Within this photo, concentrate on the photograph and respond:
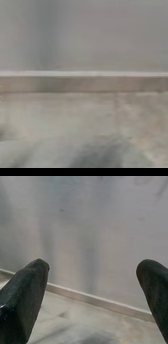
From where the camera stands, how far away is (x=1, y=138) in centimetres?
94.8

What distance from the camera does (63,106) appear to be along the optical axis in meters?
1.070

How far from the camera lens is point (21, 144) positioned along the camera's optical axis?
0.952m

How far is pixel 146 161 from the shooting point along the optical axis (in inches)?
39.94

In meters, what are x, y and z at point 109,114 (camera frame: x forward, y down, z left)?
(1.094, 0.098, -0.082)

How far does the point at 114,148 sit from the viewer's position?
3.336 feet

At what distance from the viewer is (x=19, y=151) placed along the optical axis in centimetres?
94.0

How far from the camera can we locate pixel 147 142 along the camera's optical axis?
1.061 m

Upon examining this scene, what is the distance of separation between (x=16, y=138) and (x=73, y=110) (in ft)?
0.676

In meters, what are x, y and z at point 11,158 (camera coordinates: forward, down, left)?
(0.922, 0.204, 0.200)

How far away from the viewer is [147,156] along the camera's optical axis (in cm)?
102.6

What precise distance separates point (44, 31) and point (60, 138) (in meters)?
0.319

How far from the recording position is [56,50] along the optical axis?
0.977 m

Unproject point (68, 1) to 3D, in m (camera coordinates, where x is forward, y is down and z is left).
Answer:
(0.864, -0.214, 0.041)
